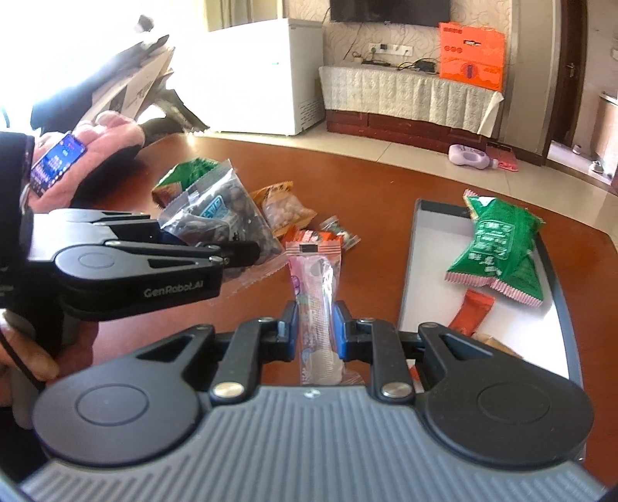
The point at <544, 185> from the point at <95, 307>, distance in meters?
About 2.08 meters
Depth of the point at <348, 138> minus depth of the point at <472, 130> in meters?
About 0.41 meters
hey which is further back, the point at <95, 307> or the point at <544, 185>
The point at <544, 185>
which one closer to camera, the point at <152, 256> or the point at <475, 62>?
The point at <152, 256>
I need to know if the point at <214, 131> is closer than 3.1 meters to the camera. Reply YES or NO.
YES
